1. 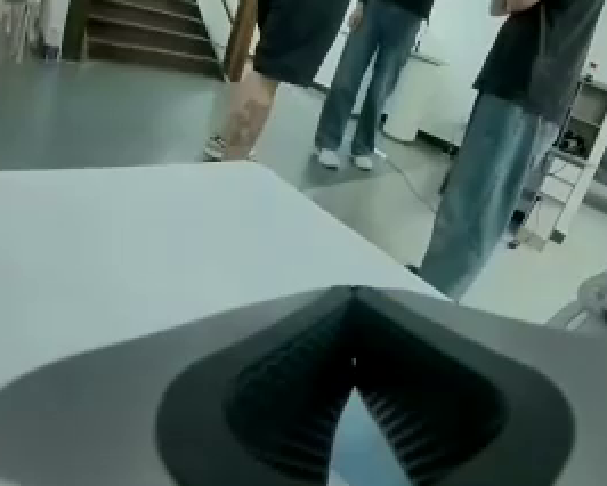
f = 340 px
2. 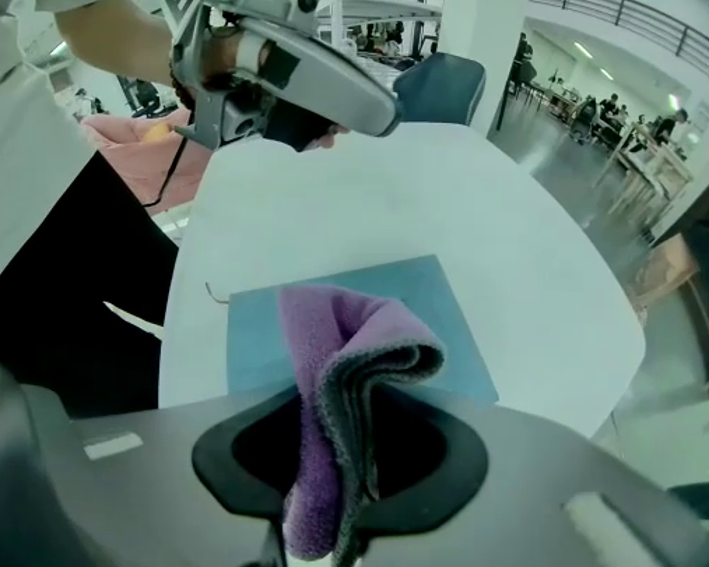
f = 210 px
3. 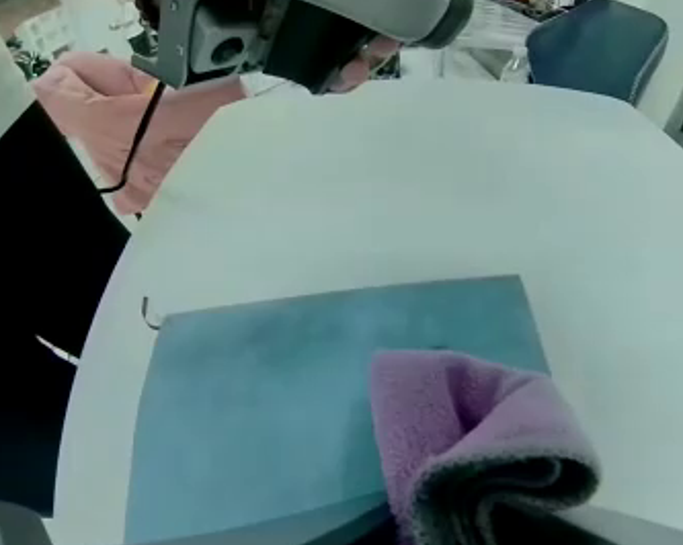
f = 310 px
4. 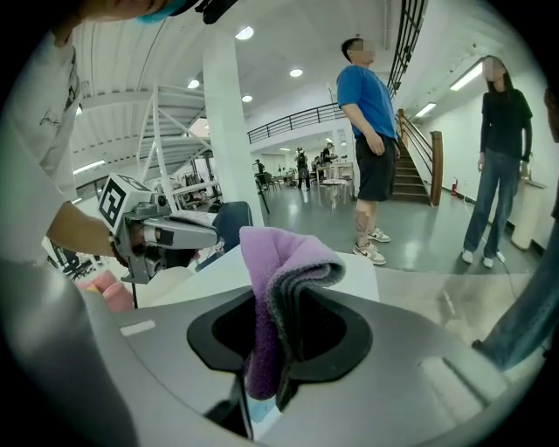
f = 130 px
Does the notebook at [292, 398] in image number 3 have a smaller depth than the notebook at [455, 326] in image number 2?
Yep
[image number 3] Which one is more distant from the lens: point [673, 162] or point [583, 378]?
Point [673, 162]
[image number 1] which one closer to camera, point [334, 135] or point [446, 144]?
Point [334, 135]
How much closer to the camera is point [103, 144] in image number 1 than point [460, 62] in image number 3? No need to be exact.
0.9 m
